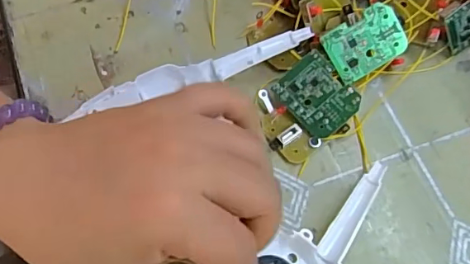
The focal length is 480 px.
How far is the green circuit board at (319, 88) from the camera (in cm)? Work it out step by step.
Edge pixels: (288, 70), (341, 129)
Real size ≈ 4.5 cm
Size in pixels = √((341 - 288)² + (129 - 70)²) = 79 px
Distance from the camera = focal length · real size / size in pixels = 480 · 4.5 / 79 = 27.3 cm
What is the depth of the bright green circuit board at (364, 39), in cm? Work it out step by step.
Edge pixels: (331, 64), (400, 22)
Real size ≈ 4.6 cm
Size in pixels = √((400 - 331)² + (64 - 22)²) = 81 px
Distance from the camera = focal length · real size / size in pixels = 480 · 4.6 / 81 = 27.3 cm
